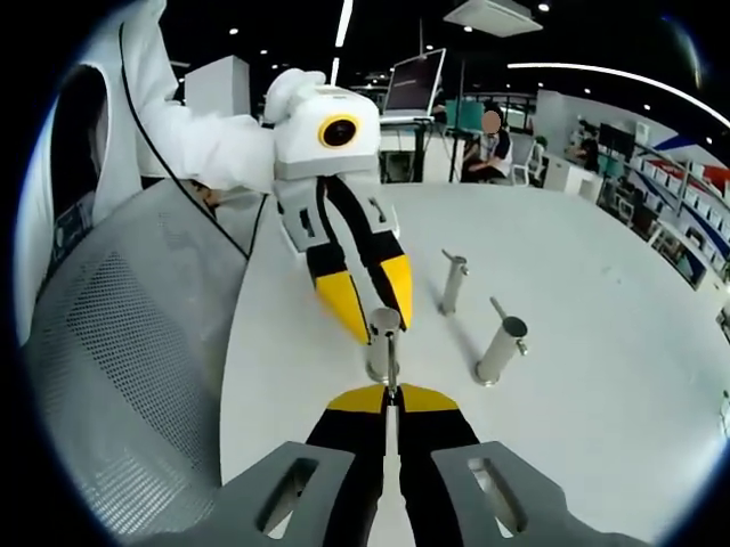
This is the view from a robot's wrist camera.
Report the point-to-point distance between the surface at [365, 76] and the surface at [299, 165]. [meters]
5.329 metres.
the surface at [299, 165] further than 0.37 metres from cam
Yes or no?
No.
How far away from the viewer does the surface at [365, 76] sit? [meters]
3.650 metres.
Please report the distance between the lens and the surface at [291, 419]. [meters]
0.149 metres.
